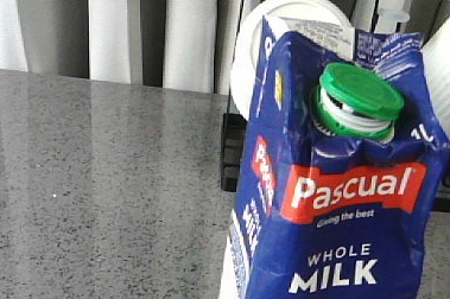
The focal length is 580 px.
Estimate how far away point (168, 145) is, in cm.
55.7
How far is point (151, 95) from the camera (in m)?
0.647
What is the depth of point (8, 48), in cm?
64.7
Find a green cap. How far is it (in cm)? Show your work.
Position in the image: (350, 83)
Endpoints: (324, 68), (400, 111)
Size in pixels = √((400 - 324)² + (111 - 68)²) = 87 px
True size ≈ 2.9 cm
Distance = focal length × true size / size in pixels = 580 × 2.9 / 87 = 19.3 cm
